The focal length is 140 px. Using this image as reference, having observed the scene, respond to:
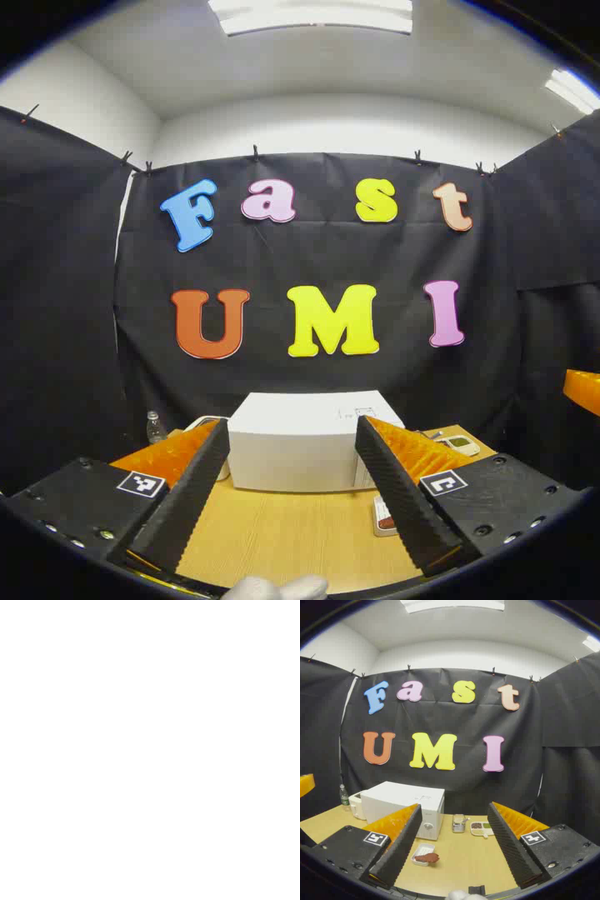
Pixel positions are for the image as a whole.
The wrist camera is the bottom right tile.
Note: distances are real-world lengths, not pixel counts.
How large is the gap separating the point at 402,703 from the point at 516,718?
0.970m

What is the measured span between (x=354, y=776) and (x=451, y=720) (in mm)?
1078

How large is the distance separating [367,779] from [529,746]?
145.0 cm

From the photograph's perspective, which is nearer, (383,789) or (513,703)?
(383,789)

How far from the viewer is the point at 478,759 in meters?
0.993

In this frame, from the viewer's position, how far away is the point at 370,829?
7.3 cm

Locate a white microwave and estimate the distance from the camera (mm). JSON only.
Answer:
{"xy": [401, 795], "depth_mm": 623}

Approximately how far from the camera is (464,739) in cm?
102.4

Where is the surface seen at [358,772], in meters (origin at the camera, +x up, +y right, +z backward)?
(-0.227, -0.851, -0.999)

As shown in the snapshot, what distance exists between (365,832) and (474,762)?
96.7 centimetres

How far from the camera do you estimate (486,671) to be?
998 mm

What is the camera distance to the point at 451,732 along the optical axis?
1037 millimetres

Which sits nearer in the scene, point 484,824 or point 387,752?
point 484,824

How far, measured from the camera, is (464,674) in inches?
39.74

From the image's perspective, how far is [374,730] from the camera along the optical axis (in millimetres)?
1025

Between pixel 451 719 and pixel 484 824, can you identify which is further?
pixel 451 719

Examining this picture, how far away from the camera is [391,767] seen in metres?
1.029

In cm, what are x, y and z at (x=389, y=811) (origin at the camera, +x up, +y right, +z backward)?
(-33.0, -29.1, -52.6)
